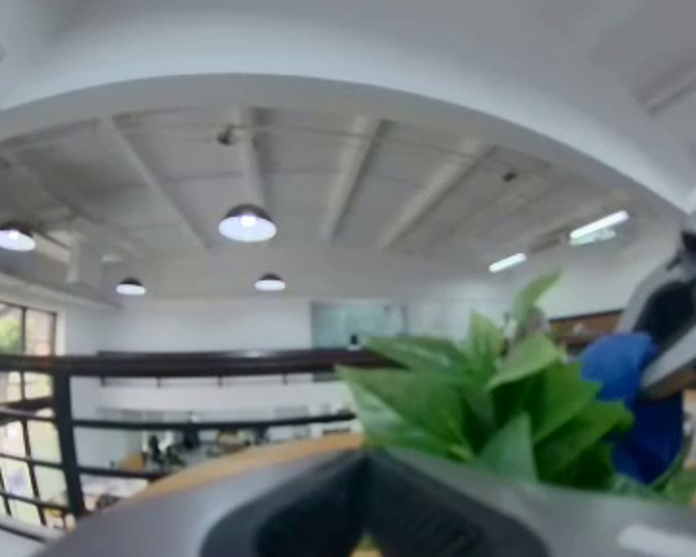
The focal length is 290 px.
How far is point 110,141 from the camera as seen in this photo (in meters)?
2.869

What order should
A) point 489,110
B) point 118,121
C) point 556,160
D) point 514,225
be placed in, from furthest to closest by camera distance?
point 514,225 → point 118,121 → point 556,160 → point 489,110

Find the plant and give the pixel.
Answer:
(510, 392)

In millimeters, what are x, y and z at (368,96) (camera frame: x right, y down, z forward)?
(91, -888, 1300)

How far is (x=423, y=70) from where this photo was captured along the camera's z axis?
4.406 feet

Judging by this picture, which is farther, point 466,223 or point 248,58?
point 466,223

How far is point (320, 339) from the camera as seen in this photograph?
6.540m

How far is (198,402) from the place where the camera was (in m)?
5.893

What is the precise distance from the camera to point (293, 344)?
20.865 feet

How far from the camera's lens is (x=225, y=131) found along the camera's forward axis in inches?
96.35

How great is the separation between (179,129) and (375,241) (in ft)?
15.692

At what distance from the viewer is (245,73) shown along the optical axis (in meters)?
1.128

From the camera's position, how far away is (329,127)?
348.4 cm

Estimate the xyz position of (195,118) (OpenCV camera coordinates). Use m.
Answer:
(-1.790, -1.909, 3.009)

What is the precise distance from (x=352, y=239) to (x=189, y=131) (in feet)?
14.426

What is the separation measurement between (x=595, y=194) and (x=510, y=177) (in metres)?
2.637

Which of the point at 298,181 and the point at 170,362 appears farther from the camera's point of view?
the point at 298,181

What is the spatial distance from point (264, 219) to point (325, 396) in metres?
5.111
